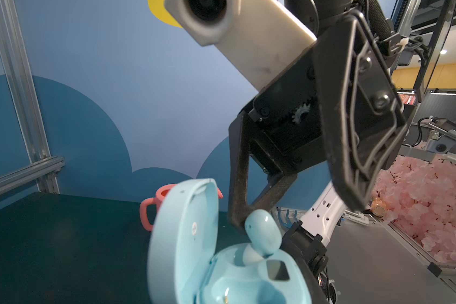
<question>Do you know how wide the light blue earbud at column 264, row 233 is? (Unit: cm)</question>
<answer>About 1.5 cm.</answer>
